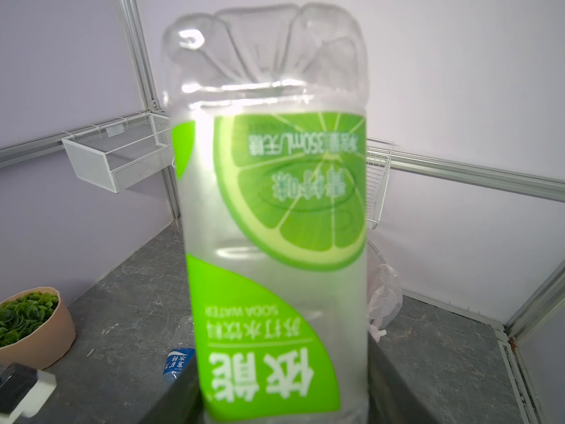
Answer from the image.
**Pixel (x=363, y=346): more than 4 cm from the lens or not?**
yes

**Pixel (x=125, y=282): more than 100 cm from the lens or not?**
no

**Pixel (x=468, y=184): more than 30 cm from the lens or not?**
yes

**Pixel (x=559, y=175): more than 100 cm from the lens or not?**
no

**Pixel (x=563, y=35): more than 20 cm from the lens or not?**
yes

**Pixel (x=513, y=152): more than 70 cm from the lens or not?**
no

